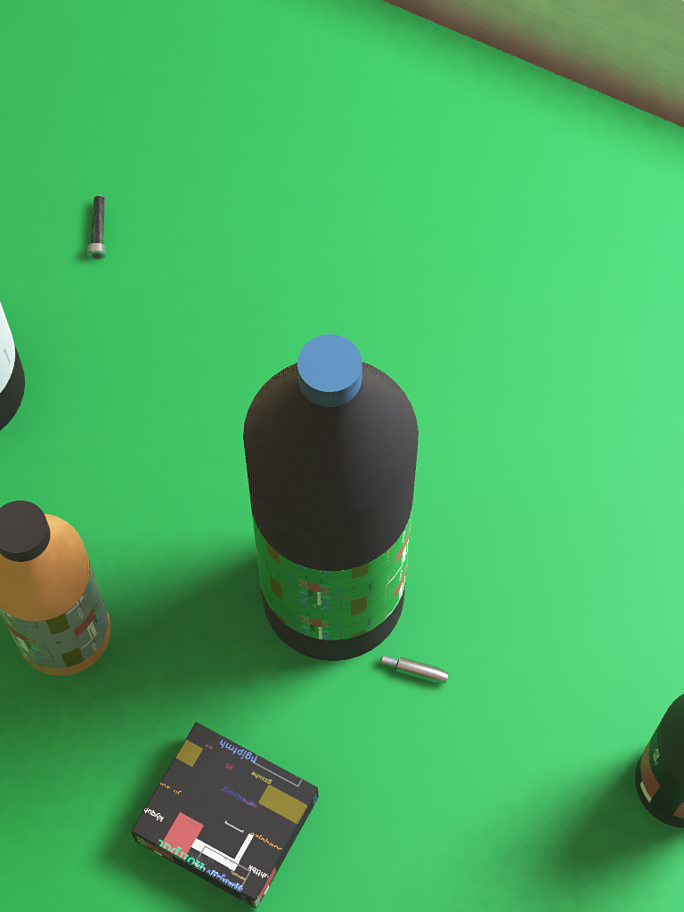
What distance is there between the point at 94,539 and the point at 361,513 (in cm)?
29.2

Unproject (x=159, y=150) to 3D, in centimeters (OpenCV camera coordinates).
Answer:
(-12.6, -21.1, 126.0)

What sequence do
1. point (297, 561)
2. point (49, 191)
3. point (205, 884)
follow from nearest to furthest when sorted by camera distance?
point (297, 561) → point (205, 884) → point (49, 191)

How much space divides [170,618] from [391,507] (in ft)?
0.822

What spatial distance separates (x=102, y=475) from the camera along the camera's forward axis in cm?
116.0

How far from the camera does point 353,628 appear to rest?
3.472 feet

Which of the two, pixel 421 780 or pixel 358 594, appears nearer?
pixel 358 594

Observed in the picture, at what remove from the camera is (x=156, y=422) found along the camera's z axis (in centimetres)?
117.5

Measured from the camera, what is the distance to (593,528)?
114.4 cm

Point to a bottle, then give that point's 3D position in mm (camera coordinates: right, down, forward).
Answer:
[49,591], at (-159, 74, 992)

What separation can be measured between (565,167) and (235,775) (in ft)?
1.582

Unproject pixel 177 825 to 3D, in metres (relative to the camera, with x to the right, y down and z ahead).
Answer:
(-0.094, 0.211, 1.041)

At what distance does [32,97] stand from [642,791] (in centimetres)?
63.2

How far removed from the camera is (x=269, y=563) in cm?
100.4

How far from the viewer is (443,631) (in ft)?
3.663

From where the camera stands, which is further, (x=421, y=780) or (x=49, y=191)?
(x=49, y=191)

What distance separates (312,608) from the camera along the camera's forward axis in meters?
1.027

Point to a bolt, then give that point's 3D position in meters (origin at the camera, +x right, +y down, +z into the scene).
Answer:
(97, 230), at (-0.164, -0.151, 1.222)

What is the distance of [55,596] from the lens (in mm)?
996
